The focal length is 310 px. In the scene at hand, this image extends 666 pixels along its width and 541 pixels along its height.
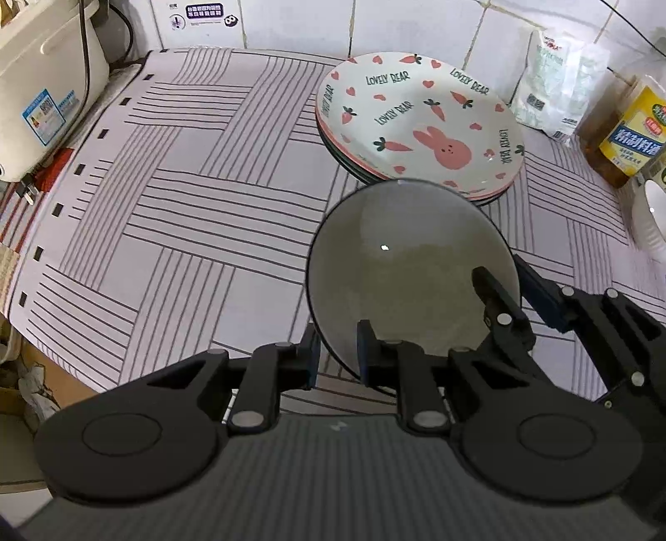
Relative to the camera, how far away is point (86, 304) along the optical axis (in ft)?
0.700

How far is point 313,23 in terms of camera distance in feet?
0.932

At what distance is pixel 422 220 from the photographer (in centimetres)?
18.0

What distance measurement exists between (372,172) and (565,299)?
15.8cm

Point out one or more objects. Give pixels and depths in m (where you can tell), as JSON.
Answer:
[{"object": "rice cooker", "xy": [46, 83]}, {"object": "striped mat", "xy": [187, 217], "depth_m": 0.256}, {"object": "white ribbed bowl", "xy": [652, 217]}, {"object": "bunny-and-carrot plate", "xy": [421, 121], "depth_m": 0.291}]

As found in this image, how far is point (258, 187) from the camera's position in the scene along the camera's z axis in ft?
0.903

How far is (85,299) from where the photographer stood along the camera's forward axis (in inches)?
8.45

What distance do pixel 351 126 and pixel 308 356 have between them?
239 mm

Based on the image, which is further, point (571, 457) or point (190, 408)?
point (190, 408)

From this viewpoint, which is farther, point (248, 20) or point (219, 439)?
point (248, 20)

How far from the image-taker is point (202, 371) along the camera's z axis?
0.080 metres

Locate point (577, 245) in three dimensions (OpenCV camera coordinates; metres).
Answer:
(0.282, -0.028, 0.286)

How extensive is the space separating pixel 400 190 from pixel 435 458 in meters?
0.150

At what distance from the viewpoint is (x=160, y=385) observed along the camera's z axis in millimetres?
72

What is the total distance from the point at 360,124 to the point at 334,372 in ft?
0.736

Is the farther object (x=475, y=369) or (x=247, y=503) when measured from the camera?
(x=475, y=369)

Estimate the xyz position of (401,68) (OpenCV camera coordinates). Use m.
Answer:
(0.070, -0.221, 0.287)

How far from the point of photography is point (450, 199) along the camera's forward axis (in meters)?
0.174
